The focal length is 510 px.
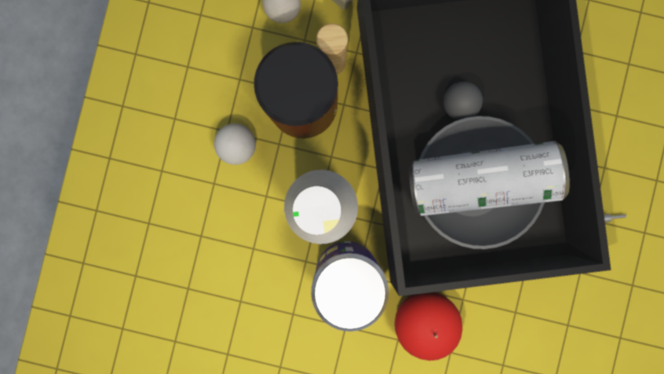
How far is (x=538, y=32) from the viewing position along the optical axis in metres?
0.548

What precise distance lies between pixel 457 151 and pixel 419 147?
0.131 feet

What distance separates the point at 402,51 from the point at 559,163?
211mm

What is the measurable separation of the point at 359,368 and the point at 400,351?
0.048 m

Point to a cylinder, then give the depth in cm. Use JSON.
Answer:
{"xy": [333, 45], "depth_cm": 46.7}

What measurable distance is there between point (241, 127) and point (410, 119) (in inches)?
7.10

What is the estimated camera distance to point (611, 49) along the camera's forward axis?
0.551 metres

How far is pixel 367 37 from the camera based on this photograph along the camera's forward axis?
0.477m

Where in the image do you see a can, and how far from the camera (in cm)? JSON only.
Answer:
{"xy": [348, 287], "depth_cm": 42.7}

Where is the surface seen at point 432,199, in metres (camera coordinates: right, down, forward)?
(0.090, 0.012, 0.455)

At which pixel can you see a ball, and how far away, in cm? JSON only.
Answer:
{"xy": [462, 100], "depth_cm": 50.9}

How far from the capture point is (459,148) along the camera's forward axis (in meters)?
0.540

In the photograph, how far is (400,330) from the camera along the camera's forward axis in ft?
1.644

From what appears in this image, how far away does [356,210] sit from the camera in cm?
40.9

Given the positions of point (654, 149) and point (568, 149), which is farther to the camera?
point (654, 149)

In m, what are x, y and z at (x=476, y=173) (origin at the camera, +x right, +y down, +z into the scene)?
(0.127, -0.012, 0.444)

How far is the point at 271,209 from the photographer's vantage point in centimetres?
55.0

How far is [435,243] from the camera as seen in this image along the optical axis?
54.6cm
